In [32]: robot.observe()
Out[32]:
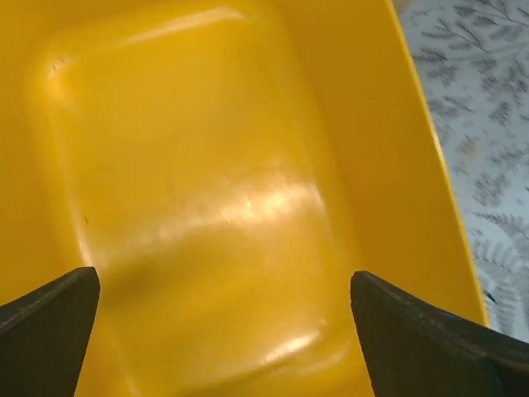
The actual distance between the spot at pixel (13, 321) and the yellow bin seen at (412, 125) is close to 17.8 cm.
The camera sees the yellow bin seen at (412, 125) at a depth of 20.4 cm.
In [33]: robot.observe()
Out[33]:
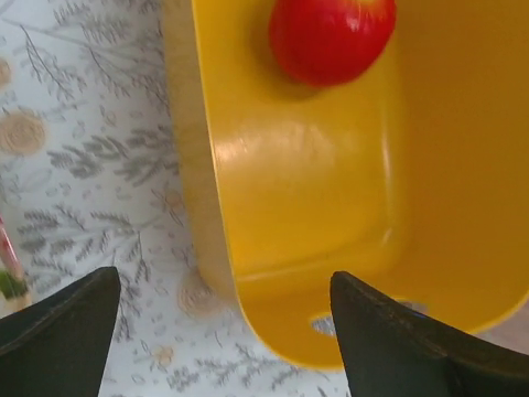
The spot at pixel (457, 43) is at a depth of 31.6 cm.
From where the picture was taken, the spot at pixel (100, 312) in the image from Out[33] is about 12.3 cm away.
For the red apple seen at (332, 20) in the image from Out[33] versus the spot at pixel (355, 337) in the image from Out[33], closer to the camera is the spot at pixel (355, 337) in the image from Out[33].
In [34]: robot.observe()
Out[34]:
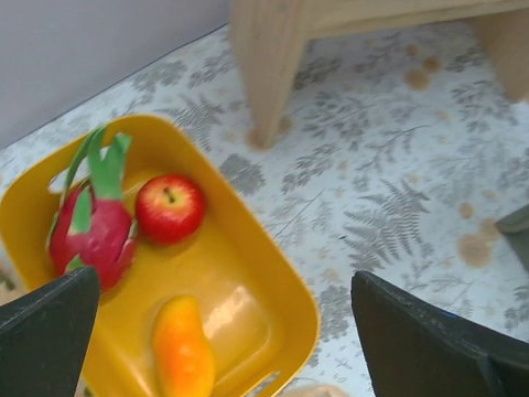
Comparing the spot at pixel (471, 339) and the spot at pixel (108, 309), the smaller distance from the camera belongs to the spot at pixel (471, 339).
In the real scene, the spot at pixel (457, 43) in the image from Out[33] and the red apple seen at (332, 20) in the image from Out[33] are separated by 10.3 cm, point to point.
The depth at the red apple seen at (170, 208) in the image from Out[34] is 46.2 cm.
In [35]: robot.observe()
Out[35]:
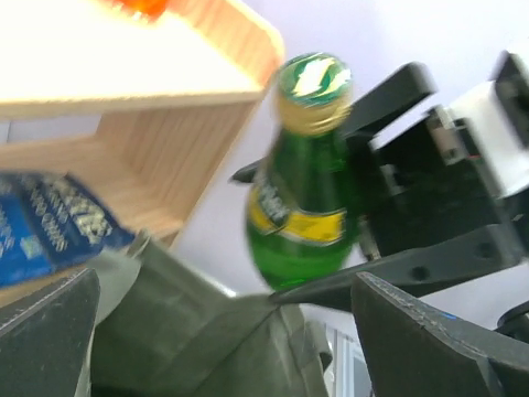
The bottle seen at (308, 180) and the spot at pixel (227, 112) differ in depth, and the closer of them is the bottle seen at (308, 180).
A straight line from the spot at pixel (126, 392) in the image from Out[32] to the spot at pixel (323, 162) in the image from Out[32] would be 20.2 cm long.
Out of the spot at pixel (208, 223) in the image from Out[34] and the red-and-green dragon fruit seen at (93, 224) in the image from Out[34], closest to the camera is the red-and-green dragon fruit seen at (93, 224) in the image from Out[34].
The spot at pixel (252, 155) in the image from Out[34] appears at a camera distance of 58.5 cm.
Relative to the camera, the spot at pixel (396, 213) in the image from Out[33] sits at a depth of 36.4 cm.
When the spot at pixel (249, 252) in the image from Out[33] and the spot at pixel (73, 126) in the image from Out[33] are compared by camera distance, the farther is the spot at pixel (249, 252) in the image from Out[33].
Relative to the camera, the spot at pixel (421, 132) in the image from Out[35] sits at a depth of 26.5 cm.
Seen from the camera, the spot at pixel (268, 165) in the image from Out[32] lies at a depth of 30.0 cm.
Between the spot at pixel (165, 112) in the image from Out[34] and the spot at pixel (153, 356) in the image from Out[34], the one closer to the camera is the spot at pixel (153, 356) in the image from Out[34].
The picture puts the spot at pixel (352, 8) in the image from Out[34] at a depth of 41.5 cm.
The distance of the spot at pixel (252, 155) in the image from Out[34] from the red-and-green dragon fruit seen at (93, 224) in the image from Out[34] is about 24.3 cm.
